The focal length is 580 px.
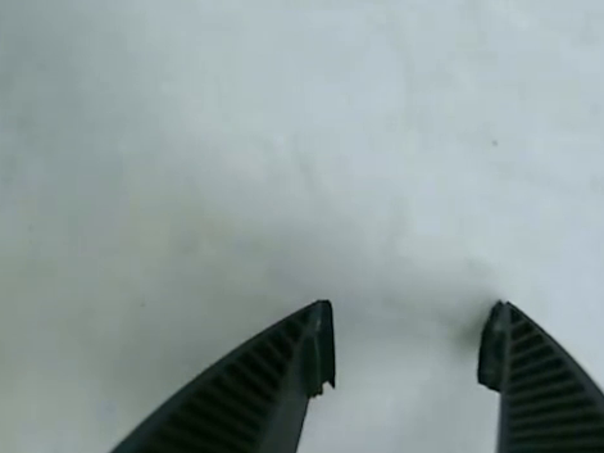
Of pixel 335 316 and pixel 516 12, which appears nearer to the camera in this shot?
pixel 516 12

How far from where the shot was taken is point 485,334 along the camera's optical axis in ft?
0.357

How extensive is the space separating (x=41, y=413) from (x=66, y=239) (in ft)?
0.141

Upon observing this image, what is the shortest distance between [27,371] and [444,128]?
0.103m

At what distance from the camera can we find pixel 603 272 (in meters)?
0.106

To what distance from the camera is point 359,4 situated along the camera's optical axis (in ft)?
0.329

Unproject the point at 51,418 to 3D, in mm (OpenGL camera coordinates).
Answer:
(-56, -43, -136)

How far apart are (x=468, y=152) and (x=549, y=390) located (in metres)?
0.044

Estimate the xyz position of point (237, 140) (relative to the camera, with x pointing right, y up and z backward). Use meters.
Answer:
(-0.012, 0.016, -0.111)

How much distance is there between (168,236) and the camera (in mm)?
118

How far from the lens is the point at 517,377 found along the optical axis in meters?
0.093

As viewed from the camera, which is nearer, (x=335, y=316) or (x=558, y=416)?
(x=558, y=416)

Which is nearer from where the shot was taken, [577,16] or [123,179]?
[577,16]

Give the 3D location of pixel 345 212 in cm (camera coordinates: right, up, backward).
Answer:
(0.8, 0.3, -11.1)

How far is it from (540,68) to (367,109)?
1.22 inches

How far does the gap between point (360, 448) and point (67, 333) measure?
68 millimetres

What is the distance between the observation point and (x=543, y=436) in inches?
3.22

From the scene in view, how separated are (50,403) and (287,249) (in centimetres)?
6.6

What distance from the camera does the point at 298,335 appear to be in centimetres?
11.1

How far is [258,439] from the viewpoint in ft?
0.294

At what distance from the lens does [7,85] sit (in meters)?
0.115
